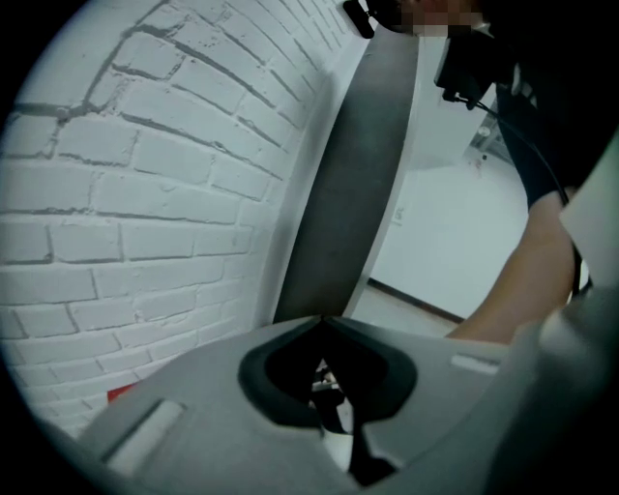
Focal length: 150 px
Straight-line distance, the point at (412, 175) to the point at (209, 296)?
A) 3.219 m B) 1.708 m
A)
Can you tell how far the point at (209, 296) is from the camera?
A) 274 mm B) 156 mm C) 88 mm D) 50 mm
A)
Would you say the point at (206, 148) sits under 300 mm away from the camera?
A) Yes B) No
A)
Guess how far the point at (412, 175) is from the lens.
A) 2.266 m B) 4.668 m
A)
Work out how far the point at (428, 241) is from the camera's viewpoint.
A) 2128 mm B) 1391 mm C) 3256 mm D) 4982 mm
A)
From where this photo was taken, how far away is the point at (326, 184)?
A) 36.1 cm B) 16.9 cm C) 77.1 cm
A)
